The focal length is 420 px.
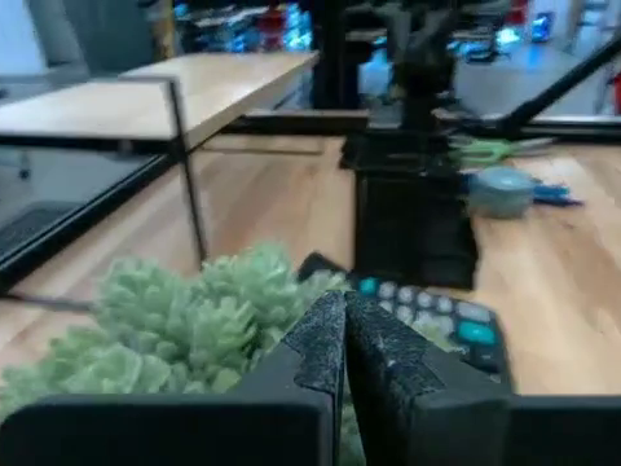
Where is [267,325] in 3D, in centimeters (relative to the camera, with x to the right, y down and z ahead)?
(-1.3, 2.7, 12.1)

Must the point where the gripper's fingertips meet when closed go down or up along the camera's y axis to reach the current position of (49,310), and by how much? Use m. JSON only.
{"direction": "down", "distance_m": 0.043}

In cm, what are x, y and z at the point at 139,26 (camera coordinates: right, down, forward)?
(-64.1, -77.1, 155.7)

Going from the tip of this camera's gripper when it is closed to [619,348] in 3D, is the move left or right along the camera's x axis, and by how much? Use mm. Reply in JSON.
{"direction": "right", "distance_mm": 205}

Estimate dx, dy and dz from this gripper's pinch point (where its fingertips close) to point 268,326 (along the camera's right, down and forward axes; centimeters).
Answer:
(-2.1, 0.7, 1.1)

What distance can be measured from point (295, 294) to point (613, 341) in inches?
11.01

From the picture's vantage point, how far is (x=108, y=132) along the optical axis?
0.259 metres

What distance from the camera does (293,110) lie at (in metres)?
0.833

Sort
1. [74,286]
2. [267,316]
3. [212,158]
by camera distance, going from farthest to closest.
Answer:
[212,158]
[74,286]
[267,316]

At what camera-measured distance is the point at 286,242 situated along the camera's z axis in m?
0.422

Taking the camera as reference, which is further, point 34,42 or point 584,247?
point 34,42

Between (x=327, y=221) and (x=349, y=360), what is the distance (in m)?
0.371

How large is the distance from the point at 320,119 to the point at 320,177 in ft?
0.831

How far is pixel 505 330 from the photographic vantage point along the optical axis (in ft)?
1.003

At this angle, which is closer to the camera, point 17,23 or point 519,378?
point 519,378

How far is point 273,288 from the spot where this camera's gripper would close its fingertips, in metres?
0.028

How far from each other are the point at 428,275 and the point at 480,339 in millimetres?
93

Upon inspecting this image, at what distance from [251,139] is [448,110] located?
0.350 metres

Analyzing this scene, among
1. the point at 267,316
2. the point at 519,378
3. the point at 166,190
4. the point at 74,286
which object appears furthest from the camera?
the point at 166,190

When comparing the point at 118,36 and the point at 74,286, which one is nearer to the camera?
the point at 74,286

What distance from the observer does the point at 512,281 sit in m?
0.357

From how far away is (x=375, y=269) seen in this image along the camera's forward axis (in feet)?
1.181

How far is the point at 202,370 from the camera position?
10.8 centimetres

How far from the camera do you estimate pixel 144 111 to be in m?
0.301

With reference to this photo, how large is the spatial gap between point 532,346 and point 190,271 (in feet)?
0.932

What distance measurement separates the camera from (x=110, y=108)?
12.52 inches

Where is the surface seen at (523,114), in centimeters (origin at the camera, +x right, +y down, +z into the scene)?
(34.7, -19.3, 68.3)
